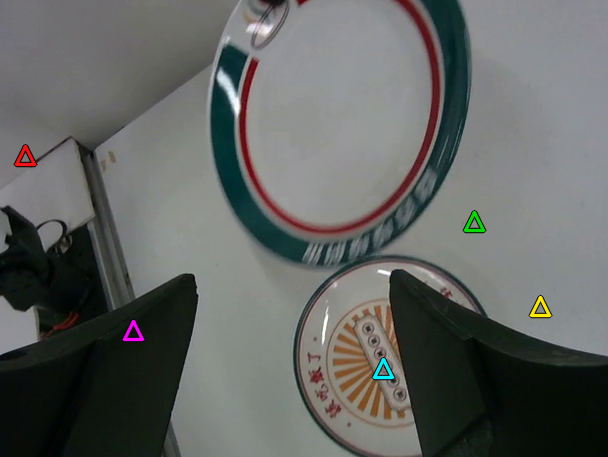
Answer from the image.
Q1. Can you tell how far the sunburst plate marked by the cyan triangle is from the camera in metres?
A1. 0.346

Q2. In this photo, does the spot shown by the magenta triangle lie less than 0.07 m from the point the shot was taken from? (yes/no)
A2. No

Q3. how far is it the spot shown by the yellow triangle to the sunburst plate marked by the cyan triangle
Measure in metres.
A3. 0.146

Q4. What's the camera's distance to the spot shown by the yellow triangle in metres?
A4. 0.326

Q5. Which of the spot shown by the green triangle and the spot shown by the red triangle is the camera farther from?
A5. spot shown by the red triangle

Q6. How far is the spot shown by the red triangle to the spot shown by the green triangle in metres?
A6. 0.705

